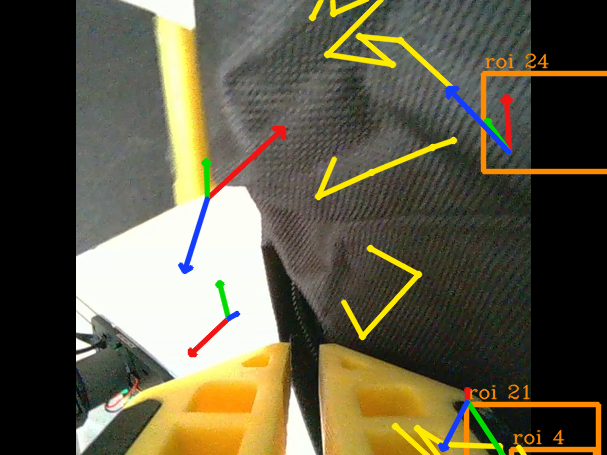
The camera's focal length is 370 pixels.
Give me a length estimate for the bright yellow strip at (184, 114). Approx. 1.2 inches
